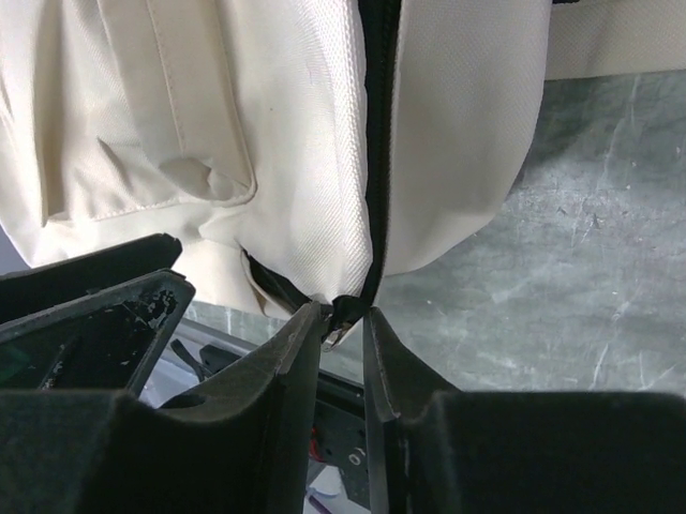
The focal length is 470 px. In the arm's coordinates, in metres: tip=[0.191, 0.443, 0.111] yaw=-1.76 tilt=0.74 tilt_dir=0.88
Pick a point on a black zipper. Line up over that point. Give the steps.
Black zipper: at (377, 140)
Going straight down, the gripper lands at: (340, 312)
Error right in the picture ≈ 0.008 m
Error up in the picture ≈ 0.055 m
Picture right, in the arm's axes = (cos(yaw), sin(yaw)) = (cos(-1.76), sin(-1.76)) = (-0.188, -0.982)
Picture up, in the arm's axes = (-sin(yaw), cos(yaw)) = (0.982, -0.188)
Move = error right × picture right + error up × picture up = 0.008 × (-0.188, -0.982) + 0.055 × (0.982, -0.188) = (0.053, -0.018) m
New position = tip + move = (0.191, 0.443) + (0.053, -0.018) = (0.244, 0.425) m
Distance to move = √(0.053² + (-0.018)²) = 0.056 m
Lined up before the move (within 0.02 m)? 0.056 ≥ 0.02, so no
